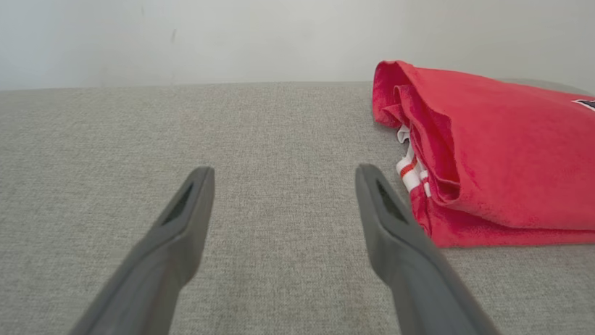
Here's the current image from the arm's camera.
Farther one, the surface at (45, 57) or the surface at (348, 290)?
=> The surface at (45, 57)
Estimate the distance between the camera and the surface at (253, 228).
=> Around 19.4 centimetres
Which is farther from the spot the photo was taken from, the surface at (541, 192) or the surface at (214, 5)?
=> The surface at (214, 5)
